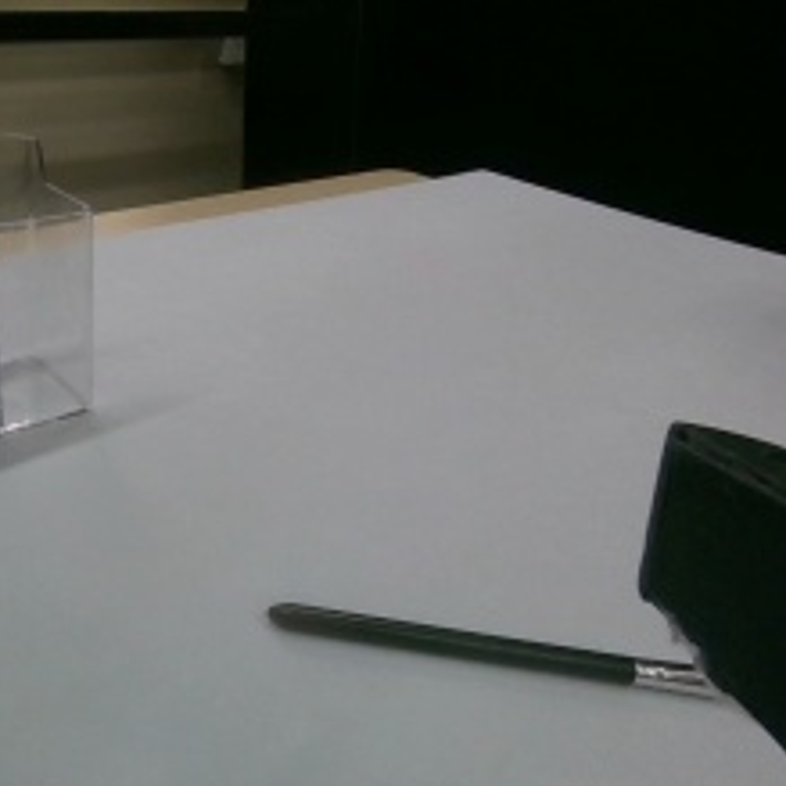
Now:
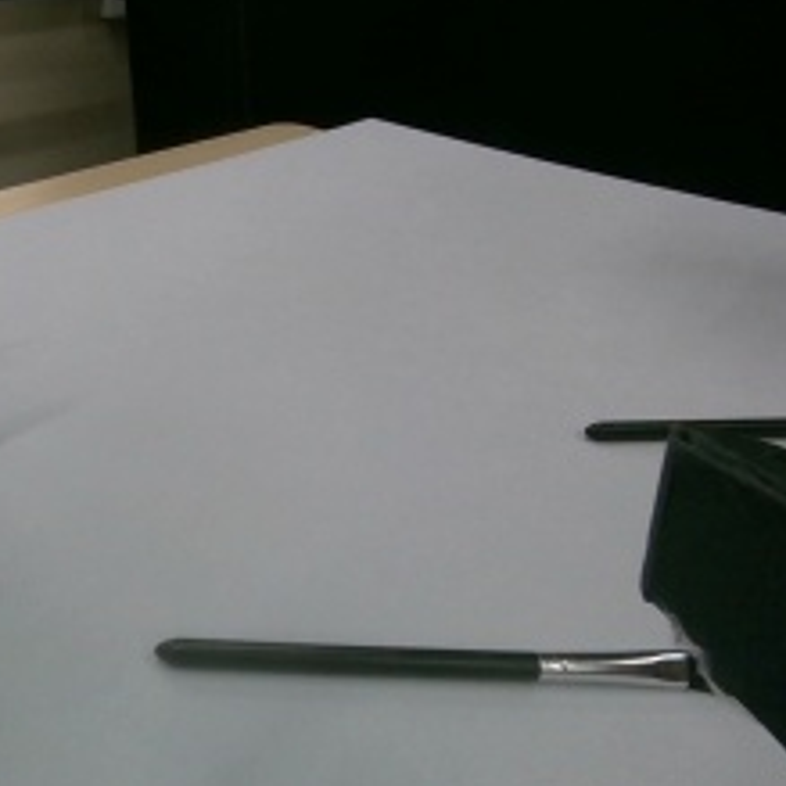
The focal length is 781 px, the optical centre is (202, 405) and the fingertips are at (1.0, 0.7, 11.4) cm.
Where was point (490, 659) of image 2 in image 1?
[587, 657]
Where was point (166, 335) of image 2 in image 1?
[282, 345]
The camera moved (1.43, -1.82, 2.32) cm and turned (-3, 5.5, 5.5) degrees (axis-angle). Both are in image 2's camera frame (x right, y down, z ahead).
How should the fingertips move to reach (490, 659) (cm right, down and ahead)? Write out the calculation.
Same point in image 1: (587, 657)
Lens distortion: small
Corrected for the turn = (587, 657) rotated by (3, -5.5, -5.5) degrees = (512, 571)
Parallax in y = 571 - 659 = -88 px
Pixels from centre = 571 - 405 = 166 px
Depth = (focal length * move down - pixels from centre * move ahead) / parallax = (781 * (-1.82) - 166 * 2.32) / (-88) = (-1421.42 - 385.12) / (-88) = -1806.54 / (-88) = 20.5 cm
Right of the camera = (x - centre x) * depth / focal length = (490 - 202) * 20.5 / 781 = 7.6 cm
Down from the camera = (y - centre y) * depth / focal length = (659 - 405) * 20.5 / 781 = 6.7 cm
Offset = (right, down, depth) - fingertips = (7.6, 6.7, 20.5) - (1.0, 0.7, 11.4) = (6.6, 6.0, 9.1) cm
Would closing now pinch that exact spot? no
